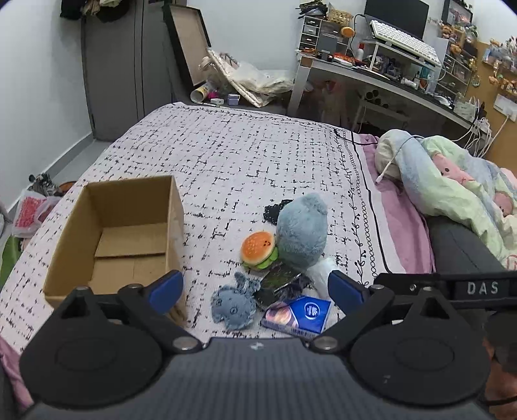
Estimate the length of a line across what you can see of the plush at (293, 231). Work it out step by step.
Actual size: about 6.6 cm
Edge pixels: (276, 231), (326, 231)
Apparent size = 326 - 276 = 50 px
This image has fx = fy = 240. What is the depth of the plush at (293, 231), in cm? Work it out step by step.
Distance = focal length * actual size / apparent size = 240 * 6.6 / 50 = 31.7 cm
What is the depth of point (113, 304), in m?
0.077
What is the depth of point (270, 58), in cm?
101.7
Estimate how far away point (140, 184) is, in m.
0.321
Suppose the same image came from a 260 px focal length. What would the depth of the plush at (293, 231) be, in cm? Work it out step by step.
Distance = focal length * actual size / apparent size = 260 * 6.6 / 50 = 34.3 cm
